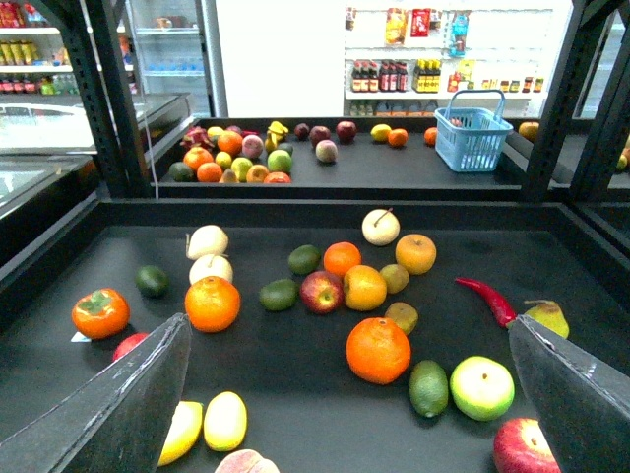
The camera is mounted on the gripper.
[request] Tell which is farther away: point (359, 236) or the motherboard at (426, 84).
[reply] This photo doesn't show any motherboard.
